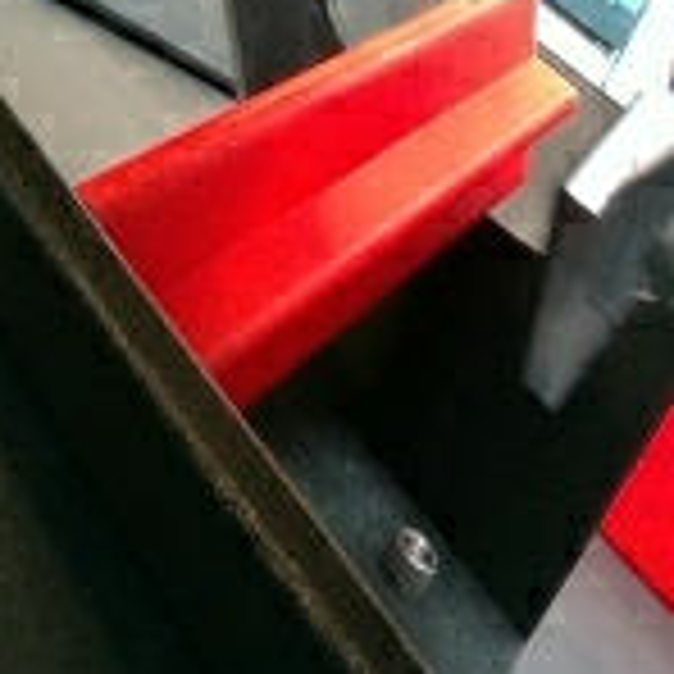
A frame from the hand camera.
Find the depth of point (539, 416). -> 0.148m
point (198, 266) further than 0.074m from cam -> yes
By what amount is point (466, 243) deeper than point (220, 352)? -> 0.048m
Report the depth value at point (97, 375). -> 0.087m
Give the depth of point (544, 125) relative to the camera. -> 0.147m
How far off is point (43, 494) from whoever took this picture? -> 0.106m
